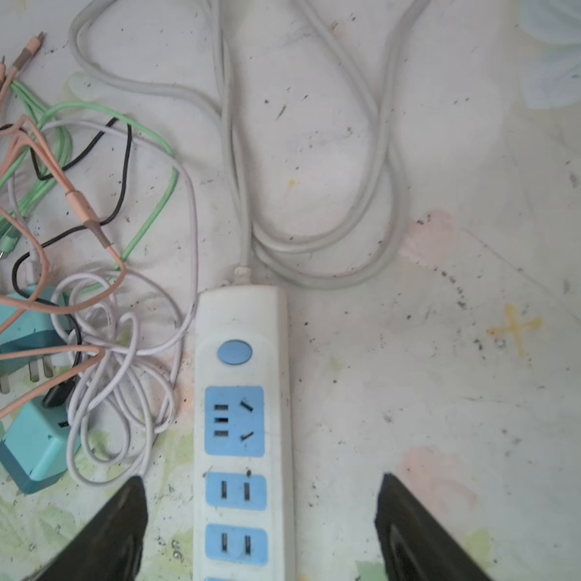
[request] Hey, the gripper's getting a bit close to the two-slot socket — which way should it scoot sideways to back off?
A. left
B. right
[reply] B
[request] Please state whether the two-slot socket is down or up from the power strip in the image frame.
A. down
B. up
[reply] A
